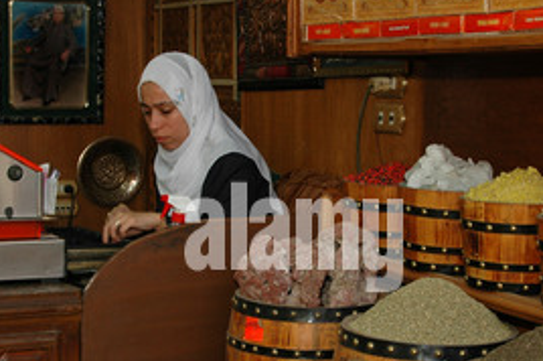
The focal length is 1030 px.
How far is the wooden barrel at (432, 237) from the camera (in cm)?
312.9
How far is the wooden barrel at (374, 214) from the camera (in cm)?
329.5
